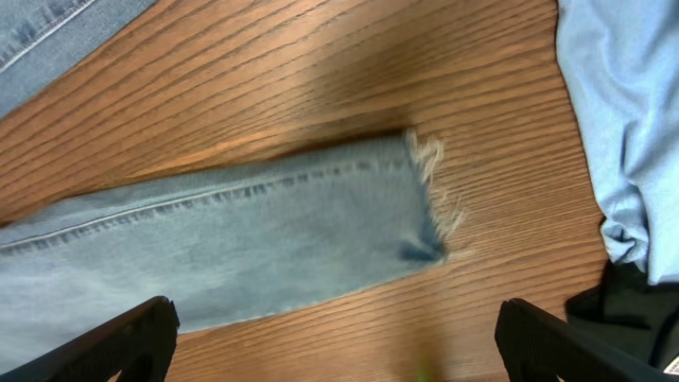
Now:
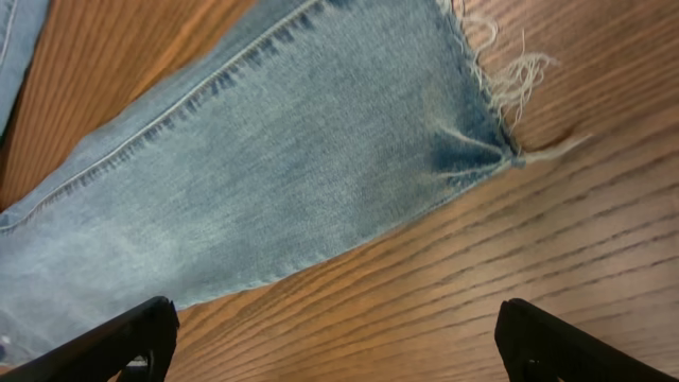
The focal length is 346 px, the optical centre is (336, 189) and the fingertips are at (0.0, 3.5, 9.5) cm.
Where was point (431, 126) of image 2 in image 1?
[403, 236]
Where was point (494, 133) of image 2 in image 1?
[436, 243]
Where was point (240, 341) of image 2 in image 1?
[203, 351]
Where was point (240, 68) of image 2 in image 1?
[275, 184]
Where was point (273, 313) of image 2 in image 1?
[243, 334]
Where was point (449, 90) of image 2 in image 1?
[417, 220]
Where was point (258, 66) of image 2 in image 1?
[290, 185]
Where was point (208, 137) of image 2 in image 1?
[227, 218]
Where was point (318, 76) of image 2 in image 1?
[334, 199]
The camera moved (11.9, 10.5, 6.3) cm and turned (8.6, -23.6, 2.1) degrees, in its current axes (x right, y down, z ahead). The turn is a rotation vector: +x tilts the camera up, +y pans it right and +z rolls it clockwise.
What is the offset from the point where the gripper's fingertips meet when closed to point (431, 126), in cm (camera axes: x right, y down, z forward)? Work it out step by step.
Match in image 1: (403, 236)
Lens distortion: small
Without the rotation = (403, 236) rotated by (-8.6, 23.6, -2.1) degrees = (584, 300)
Shift in y = 300 - 126 = 174 px
Pixels from centre = 300 - 189 = 111 px
Depth = (focal length · move down - pixels from centre · move ahead) / shift = (346 · 10.5 - 111 · 6.3) / 174 = (3633 - 699.3) / 174 = 2933.7 / 174 = 16.9 cm
Right of the camera = (x - centre x) · depth / focal length = (431 - 336) · 16.9 / 346 = 4.6 cm
Down from the camera = (y - centre y) · depth / focal length = (126 - 189) · 16.9 / 346 = -3.1 cm
From the fingertips = (right, down, depth) - fingertips = (4.6, -3.1, 16.9) - (0.0, 3.5, 9.5) = (4.6, -6.6, 7.4) cm
Between the fingers? no
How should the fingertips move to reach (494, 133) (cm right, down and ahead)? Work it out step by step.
Match in image 1: (436, 243)
Lens distortion: small
Without the rotation = (436, 243) rotated by (-8.6, 23.6, -2.1) degrees = (637, 312)
Shift in y = 312 - 133 = 179 px
Pixels from centre = 312 - 189 = 123 px
Depth = (focal length · move down - pixels from centre · move ahead) / shift = (346 · 10.5 - 123 · 6.3) / 179 = (3633 - 774.9) / 179 = 2858.1 / 179 = 16.0 cm
Right of the camera = (x - centre x) · depth / focal length = (494 - 336) · 16.0 / 346 = 7.3 cm
Down from the camera = (y - centre y) · depth / focal length = (133 - 189) · 16.0 / 346 = -2.6 cm
From the fingertips = (right, down, depth) - fingertips = (7.3, -2.6, 16.0) - (0.0, 3.5, 9.5) = (7.3, -6.1, 6.5) cm
Between the fingers? no
